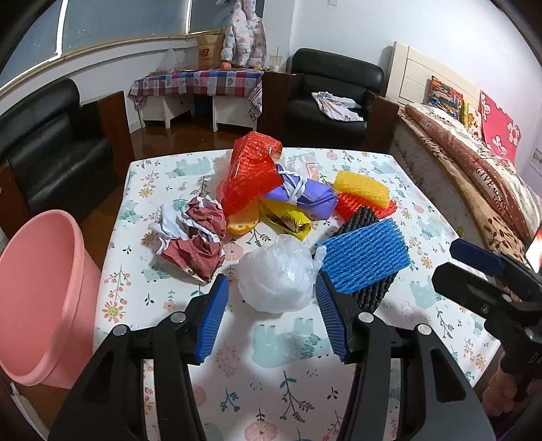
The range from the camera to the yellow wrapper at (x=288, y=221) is 22.0 centimetres.
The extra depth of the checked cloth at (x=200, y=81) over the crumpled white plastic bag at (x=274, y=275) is 110.7 centimetres.
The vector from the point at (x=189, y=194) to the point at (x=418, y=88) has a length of 202.2 centimetres.
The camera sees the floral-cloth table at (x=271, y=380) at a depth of 12.3 centimetres.
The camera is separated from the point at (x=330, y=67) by 133.0 centimetres.
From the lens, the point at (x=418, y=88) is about 118.5 centimetres away.
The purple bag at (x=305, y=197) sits 21.1 centimetres from the camera.
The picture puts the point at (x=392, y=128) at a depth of 108.2 centimetres.
